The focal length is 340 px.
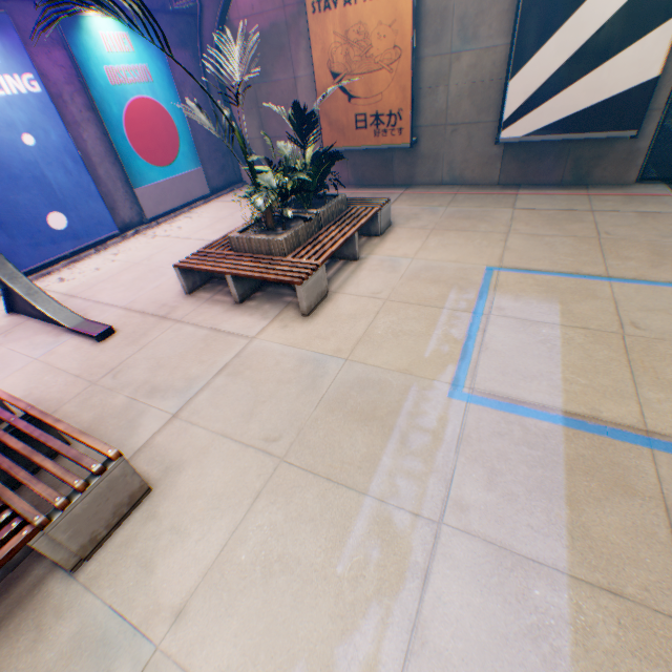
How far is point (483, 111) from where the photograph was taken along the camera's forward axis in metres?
8.52

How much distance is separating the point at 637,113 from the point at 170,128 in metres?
11.4

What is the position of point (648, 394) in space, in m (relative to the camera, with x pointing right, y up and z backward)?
(3.10, -0.58, -3.34)

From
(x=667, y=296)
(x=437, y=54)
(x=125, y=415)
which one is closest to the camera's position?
(x=125, y=415)

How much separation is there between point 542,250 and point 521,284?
1.35 m

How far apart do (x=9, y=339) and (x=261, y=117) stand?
9620 millimetres

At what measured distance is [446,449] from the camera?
122 inches

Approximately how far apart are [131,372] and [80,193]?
6.25 metres

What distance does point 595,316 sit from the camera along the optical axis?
172 inches

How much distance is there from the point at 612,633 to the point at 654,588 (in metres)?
0.44

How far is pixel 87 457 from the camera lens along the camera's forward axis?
275cm

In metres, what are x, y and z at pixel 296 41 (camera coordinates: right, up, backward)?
(-1.10, 8.25, -9.41)

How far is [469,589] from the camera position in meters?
2.27

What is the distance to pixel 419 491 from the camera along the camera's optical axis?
2.83m

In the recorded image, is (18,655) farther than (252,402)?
No

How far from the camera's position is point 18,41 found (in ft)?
21.9

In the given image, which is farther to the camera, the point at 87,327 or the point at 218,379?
the point at 87,327

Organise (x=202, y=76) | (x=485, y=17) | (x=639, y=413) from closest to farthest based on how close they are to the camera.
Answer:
1. (x=639, y=413)
2. (x=485, y=17)
3. (x=202, y=76)

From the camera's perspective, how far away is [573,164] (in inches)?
328

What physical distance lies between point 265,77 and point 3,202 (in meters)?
7.78

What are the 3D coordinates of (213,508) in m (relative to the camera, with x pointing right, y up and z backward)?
(-1.06, -1.50, -2.92)

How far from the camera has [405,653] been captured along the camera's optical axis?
2.06 metres

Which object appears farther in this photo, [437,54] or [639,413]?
[437,54]
